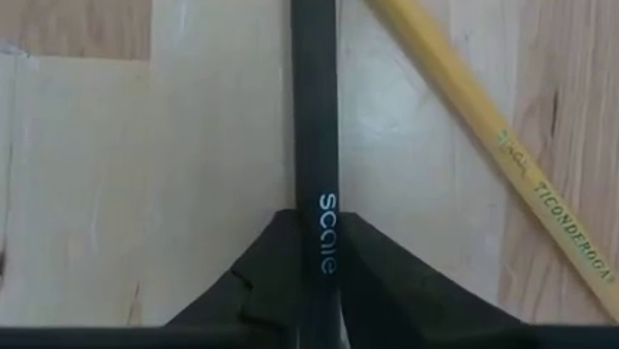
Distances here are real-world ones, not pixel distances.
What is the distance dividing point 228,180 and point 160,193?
1.5 centimetres

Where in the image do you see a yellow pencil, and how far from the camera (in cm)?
(472, 106), 10.4 cm

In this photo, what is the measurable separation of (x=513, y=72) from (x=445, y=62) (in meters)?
0.02

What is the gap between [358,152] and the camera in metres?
0.10

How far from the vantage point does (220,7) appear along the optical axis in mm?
96

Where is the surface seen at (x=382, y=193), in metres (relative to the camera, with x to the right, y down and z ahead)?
(0.016, 0.004, 0.107)

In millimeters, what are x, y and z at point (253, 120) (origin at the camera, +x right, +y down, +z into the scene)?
(-12, -12, 100)

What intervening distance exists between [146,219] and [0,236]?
0.03 m

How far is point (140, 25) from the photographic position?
94mm

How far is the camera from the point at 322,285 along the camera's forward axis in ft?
0.33

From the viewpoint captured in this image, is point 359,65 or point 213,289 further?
point 359,65

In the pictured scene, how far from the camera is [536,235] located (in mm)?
114

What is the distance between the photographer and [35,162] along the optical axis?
9.5 centimetres

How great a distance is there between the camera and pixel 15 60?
9.1 cm

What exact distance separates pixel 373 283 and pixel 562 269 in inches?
2.54

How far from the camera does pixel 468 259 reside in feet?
0.37

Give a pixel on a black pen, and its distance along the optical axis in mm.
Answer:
(312, 93), 96 mm

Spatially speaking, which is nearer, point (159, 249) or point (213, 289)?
point (213, 289)
